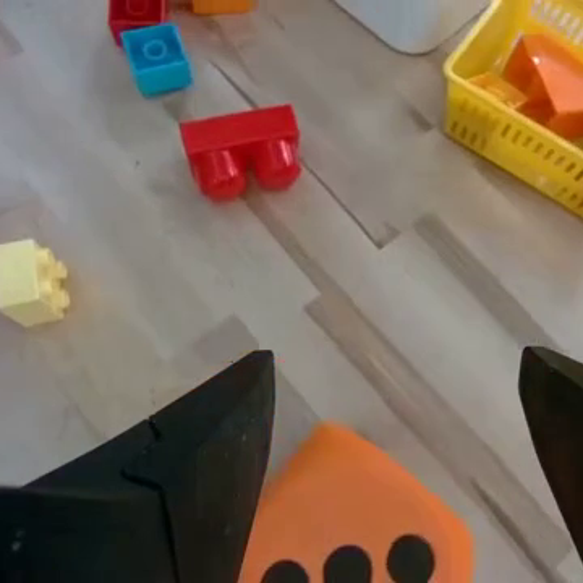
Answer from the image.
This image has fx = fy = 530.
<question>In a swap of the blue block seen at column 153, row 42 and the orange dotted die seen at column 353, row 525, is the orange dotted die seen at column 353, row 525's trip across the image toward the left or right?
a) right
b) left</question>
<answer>b)</answer>
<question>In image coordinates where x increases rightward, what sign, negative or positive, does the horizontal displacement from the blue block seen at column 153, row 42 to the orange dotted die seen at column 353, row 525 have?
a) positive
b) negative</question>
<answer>a)</answer>
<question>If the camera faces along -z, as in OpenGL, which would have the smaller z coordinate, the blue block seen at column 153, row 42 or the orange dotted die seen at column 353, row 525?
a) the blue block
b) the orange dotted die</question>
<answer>a)</answer>
